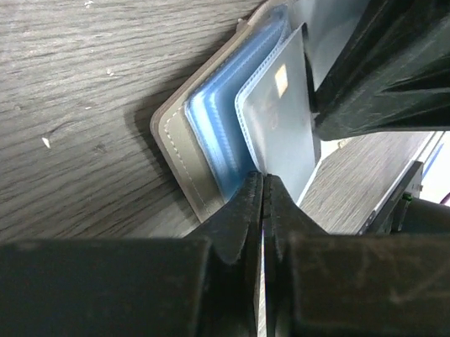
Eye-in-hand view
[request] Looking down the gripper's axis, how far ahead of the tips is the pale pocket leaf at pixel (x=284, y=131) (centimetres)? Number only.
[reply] 1.8
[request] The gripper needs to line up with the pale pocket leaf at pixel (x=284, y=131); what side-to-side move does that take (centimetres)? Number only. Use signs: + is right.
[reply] 1.0
